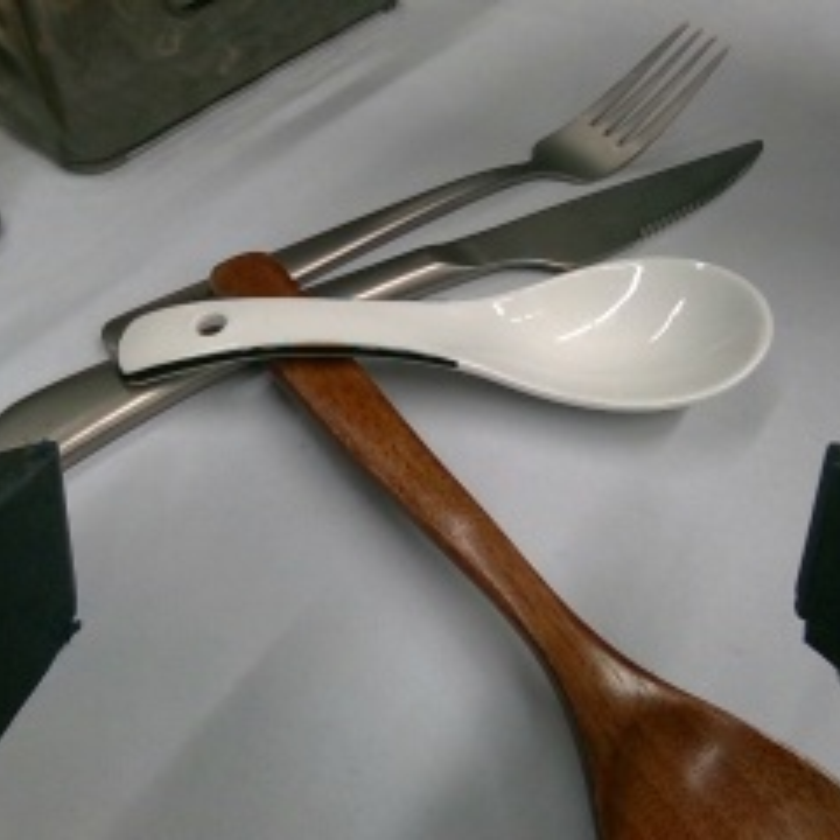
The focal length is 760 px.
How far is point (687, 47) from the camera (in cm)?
25.7
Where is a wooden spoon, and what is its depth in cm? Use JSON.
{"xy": [691, 778], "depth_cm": 10.6}
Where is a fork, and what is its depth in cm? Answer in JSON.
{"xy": [607, 134], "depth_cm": 22.9}
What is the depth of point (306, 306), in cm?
15.3
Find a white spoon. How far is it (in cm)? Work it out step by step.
Pixel: (638, 334)
Opposite edges: (124, 334), (771, 334)
Size in pixels = 771 - 124 = 647 px
Physical size ≈ 13.3 cm
Depth = focal length · physical size / size in pixels = 760 · 13.3 / 647 = 15.6 cm
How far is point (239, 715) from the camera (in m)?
0.123
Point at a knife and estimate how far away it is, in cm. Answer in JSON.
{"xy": [85, 411], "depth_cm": 15.2}
